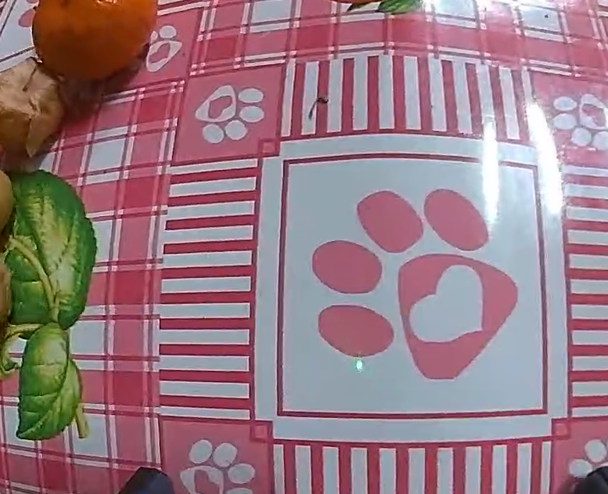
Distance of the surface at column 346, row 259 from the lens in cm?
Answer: 11.5 cm
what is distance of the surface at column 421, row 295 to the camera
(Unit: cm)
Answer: 11.0 cm
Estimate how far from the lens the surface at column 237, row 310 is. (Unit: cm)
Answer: 11.7 cm
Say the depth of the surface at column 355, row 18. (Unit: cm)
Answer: 13.1 cm
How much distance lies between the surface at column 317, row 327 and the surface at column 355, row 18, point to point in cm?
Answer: 9.0 cm
